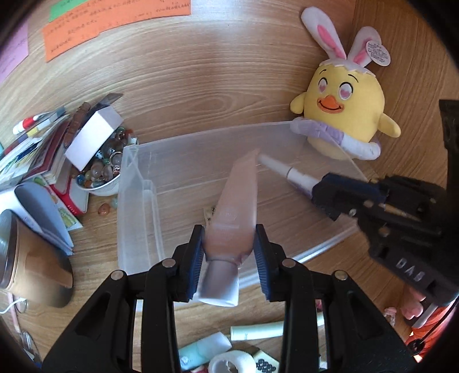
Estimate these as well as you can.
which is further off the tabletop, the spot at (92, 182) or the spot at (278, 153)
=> The spot at (92, 182) is higher.
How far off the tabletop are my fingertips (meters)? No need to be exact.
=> The drop is 0.07 m.
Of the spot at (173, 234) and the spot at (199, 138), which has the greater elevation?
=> The spot at (199, 138) is higher.
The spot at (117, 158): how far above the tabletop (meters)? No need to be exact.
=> Its height is 0.06 m.
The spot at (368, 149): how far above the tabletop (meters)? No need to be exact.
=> Its height is 0.08 m.
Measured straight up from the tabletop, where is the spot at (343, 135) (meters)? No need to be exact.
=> Its height is 0.08 m.
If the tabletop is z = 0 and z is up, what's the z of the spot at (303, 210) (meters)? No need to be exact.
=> Its height is 0.00 m.
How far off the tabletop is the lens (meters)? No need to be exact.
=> The camera is at 0.19 m.
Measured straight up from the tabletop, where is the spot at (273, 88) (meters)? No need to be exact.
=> It's 0.08 m up.
